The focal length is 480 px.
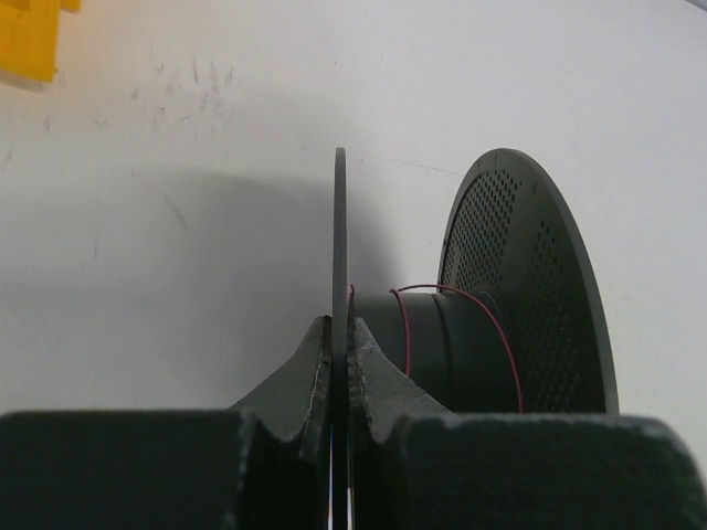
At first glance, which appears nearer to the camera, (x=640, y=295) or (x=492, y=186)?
(x=492, y=186)

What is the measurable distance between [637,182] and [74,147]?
473mm

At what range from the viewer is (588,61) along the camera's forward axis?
44.9 centimetres

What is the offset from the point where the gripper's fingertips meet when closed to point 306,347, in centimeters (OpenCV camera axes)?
(-0.9, 0.0, -3.5)

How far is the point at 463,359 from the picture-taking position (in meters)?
0.171

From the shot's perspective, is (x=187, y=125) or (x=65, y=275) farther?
(x=187, y=125)

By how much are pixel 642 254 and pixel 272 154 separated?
36.4 centimetres

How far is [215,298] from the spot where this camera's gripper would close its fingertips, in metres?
0.147

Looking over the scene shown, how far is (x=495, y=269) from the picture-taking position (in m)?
0.189

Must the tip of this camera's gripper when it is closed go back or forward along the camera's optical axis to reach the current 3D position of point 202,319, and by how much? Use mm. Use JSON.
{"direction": "forward", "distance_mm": 121}

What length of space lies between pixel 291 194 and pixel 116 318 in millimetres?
123

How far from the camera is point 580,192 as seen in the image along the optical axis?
0.423 meters

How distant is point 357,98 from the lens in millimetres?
332

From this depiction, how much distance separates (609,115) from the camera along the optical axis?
454 millimetres

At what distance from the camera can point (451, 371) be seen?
0.170 metres

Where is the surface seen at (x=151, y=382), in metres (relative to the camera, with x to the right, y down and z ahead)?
(-0.108, 0.063, 0.255)

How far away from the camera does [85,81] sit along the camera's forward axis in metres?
0.257

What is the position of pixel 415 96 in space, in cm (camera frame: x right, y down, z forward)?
(4.6, -12.4, 35.5)

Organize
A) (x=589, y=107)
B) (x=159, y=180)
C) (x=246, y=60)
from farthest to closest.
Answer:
(x=589, y=107)
(x=246, y=60)
(x=159, y=180)

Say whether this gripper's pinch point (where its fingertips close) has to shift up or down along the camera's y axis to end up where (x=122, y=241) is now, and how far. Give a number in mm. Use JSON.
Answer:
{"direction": "up", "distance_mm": 33}

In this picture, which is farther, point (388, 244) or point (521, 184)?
point (388, 244)

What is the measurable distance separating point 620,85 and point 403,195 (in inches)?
11.31

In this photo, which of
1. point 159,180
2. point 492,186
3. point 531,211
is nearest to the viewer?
point 531,211

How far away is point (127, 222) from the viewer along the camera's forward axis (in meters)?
0.258

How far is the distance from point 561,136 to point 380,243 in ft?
0.698

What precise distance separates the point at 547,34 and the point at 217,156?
32.4 cm

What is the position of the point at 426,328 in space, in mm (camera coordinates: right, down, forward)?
(27, 23, 175)
